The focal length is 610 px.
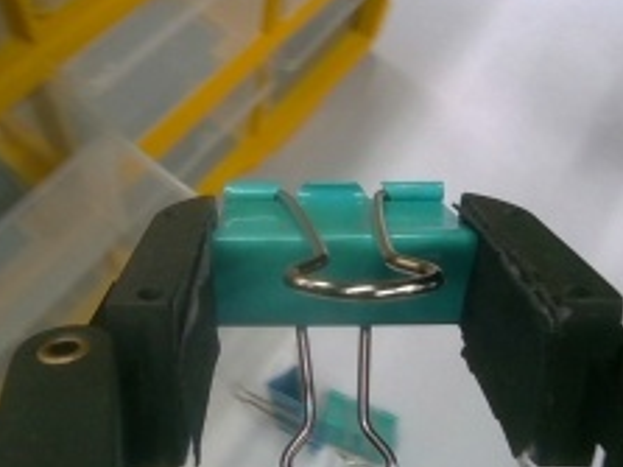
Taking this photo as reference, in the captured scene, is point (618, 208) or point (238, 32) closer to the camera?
point (238, 32)

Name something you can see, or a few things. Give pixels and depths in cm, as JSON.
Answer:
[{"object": "teal binder clip", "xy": [336, 272], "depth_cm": 9.6}]

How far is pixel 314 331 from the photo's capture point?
36.7 cm

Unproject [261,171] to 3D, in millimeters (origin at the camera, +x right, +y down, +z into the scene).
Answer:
(-34, -41, 404)

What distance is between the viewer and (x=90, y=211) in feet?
0.61

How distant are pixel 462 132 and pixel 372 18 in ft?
0.34

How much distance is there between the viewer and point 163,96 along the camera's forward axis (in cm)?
25.4

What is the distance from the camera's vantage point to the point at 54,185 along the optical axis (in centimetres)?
17.1

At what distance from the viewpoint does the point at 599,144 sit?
46.0 centimetres

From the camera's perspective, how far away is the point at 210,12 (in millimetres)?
239

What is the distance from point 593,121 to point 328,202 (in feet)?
1.40

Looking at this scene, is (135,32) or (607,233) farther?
(607,233)

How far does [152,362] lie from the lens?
72 millimetres

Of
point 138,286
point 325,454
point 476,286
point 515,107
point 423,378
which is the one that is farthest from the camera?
point 515,107

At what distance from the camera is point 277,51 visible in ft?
1.02

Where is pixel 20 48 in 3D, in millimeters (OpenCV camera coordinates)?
(-81, -51, 163)

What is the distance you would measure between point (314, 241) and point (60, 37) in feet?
0.39

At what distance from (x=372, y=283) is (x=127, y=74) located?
158 mm
